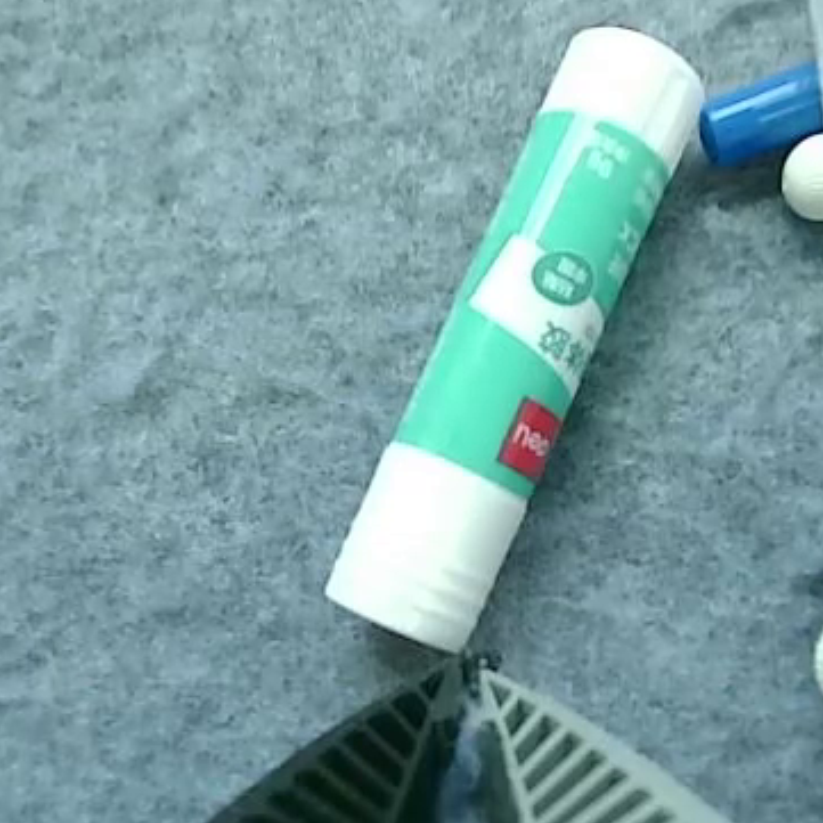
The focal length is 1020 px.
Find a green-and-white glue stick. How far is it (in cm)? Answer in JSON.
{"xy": [523, 327], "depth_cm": 12.5}
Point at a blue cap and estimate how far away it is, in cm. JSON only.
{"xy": [762, 110], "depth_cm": 13.6}
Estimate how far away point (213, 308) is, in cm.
15.2
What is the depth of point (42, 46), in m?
0.16
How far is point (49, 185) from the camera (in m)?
0.16
